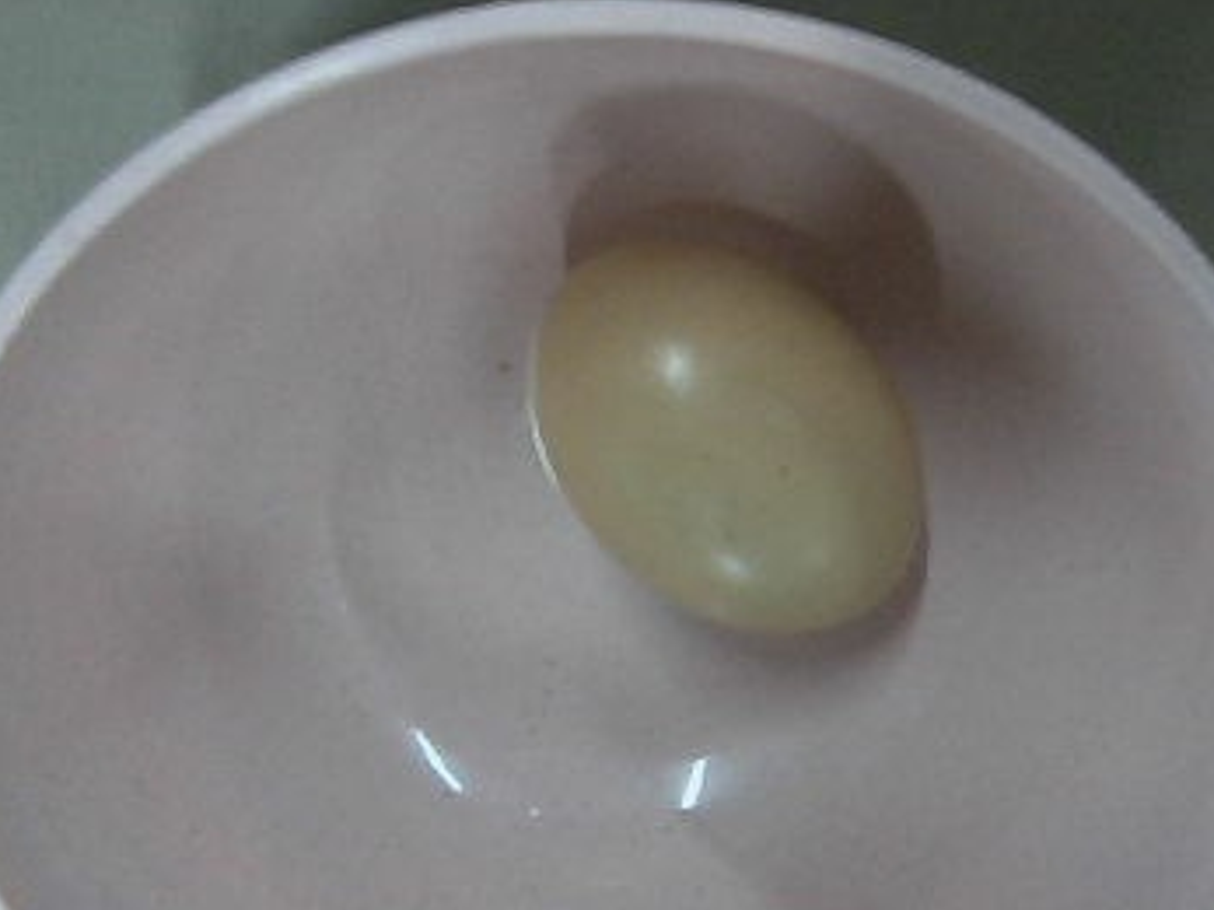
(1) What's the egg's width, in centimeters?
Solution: 5.6
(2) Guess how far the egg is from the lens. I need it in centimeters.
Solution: 19.4
